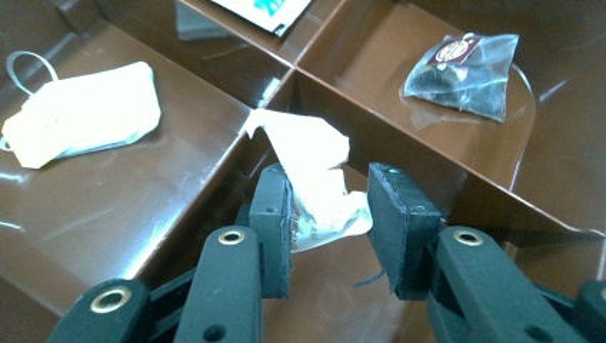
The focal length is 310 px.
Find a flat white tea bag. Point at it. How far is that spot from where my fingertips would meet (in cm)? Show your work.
Where the fingertips would meet: at (329, 192), depth ≈ 11.4 cm
Flat white tea bag: at (86, 113), depth ≈ 14.2 cm
Forward = object depth − fingertip depth = 14.2 − 11.4 = 2.8 cm
Right of the fingertips ≈ -11.0 cm
Down from the fingertips ≈ -3.4 cm
Straight-line distance = √(forward² + right² + down²) = √(2.8² + (-11.0)² + (-3.4)²) = 11.8 cm
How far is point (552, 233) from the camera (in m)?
0.12
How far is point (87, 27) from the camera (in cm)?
16.1
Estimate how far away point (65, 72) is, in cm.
15.4
